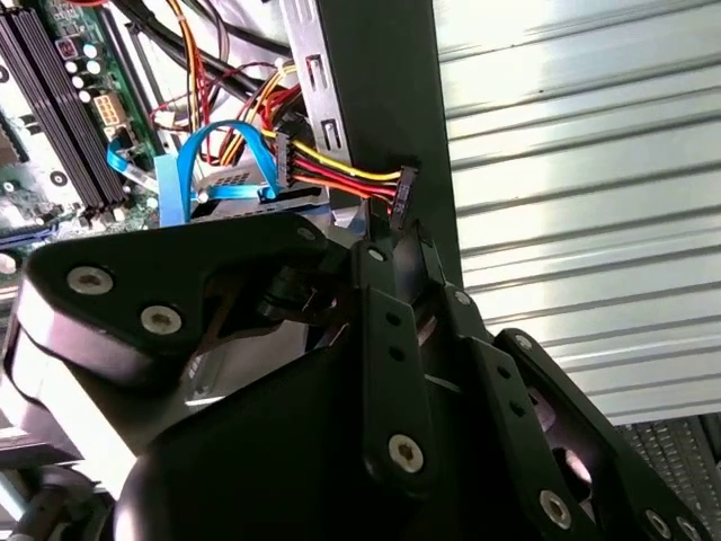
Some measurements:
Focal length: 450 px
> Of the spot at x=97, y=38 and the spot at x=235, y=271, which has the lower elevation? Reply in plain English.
Of the spot at x=97, y=38 and the spot at x=235, y=271, the spot at x=97, y=38 is lower.
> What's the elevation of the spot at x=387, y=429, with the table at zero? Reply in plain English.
The spot at x=387, y=429 is 29.9cm above the table.
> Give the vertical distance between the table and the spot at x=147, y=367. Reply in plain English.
Relative to the table, the height of the spot at x=147, y=367 is 29.5cm.
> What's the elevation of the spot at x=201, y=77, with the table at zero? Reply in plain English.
Measured up from the table, the spot at x=201, y=77 is at 7.8cm.
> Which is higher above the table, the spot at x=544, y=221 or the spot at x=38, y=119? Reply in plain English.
Of the spot at x=544, y=221 and the spot at x=38, y=119, the spot at x=38, y=119 is higher.
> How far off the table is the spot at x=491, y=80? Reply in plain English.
Measured up from the table, the spot at x=491, y=80 is at 0.0cm.
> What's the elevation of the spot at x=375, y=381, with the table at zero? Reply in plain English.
Relative to the table, the height of the spot at x=375, y=381 is 29.0cm.
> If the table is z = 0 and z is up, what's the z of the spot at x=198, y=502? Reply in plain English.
Relative to the table, the height of the spot at x=198, y=502 is 31.4cm.
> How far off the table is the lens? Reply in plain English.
The lens's height over the table is 34.5cm.
